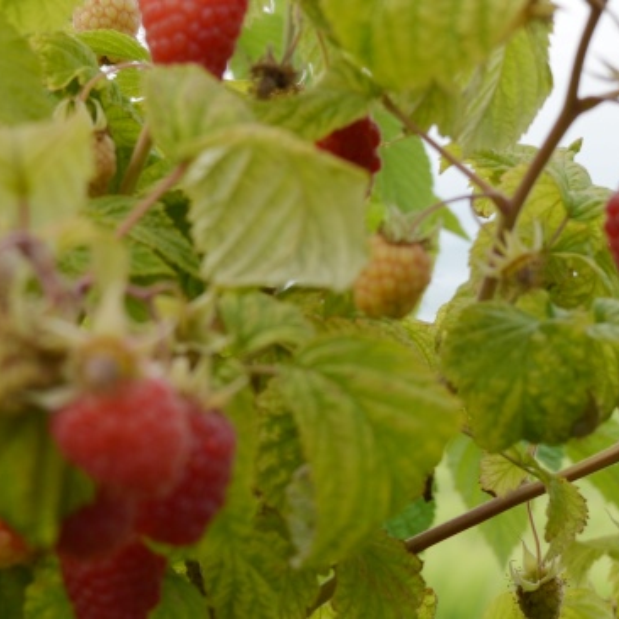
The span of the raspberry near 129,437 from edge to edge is 1.8 cm.
